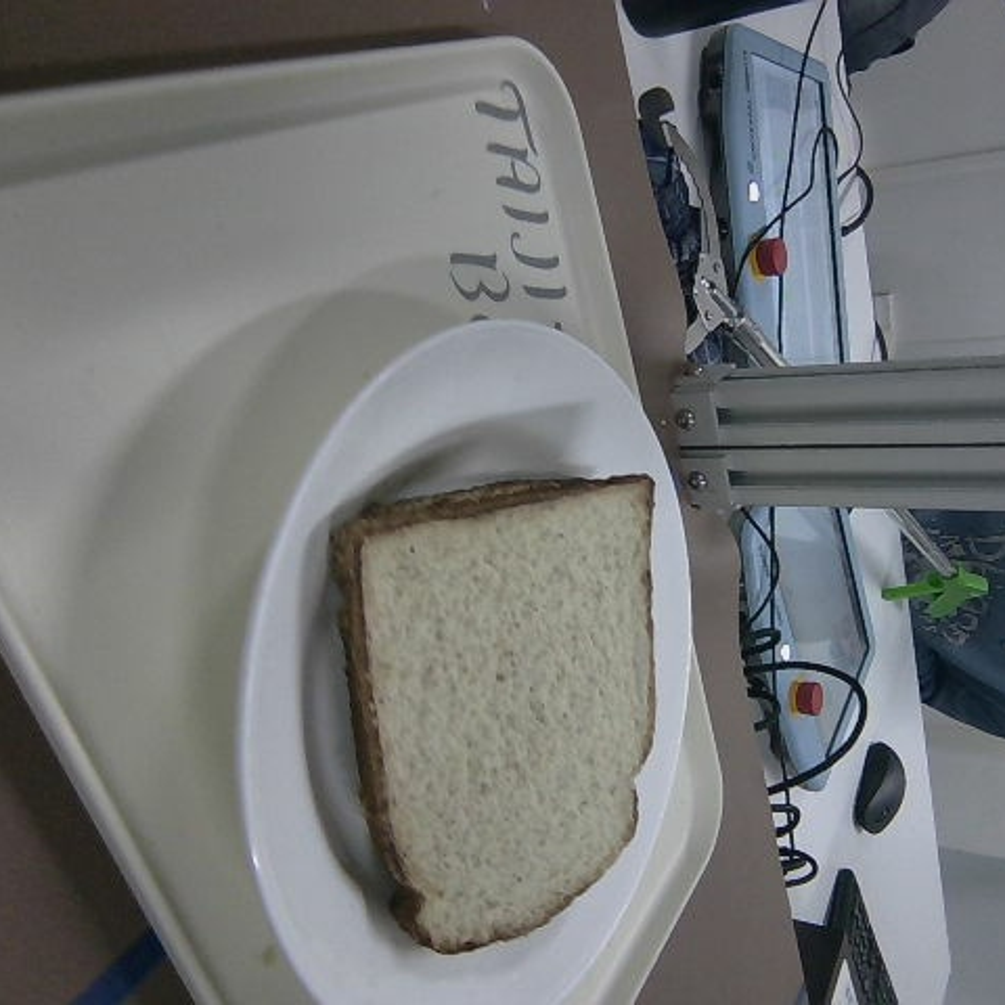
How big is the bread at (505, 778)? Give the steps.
True size: about 14.3 cm
Edges: (490, 487), (514, 937)
Size in pixels = sqrt((514 - 490)^2 + (937 - 487)^2) = 451 px
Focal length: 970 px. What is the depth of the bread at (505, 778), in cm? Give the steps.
Depth = focal length * true size / size in pixels = 970 * 14.3 / 451 = 30.8 cm
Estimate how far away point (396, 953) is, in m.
0.311
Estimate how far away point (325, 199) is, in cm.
28.2
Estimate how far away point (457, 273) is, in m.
0.332
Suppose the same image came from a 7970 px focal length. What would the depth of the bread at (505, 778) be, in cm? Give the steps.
Depth = focal length * true size / size in pixels = 7970 * 14.3 / 451 = 252.7 cm
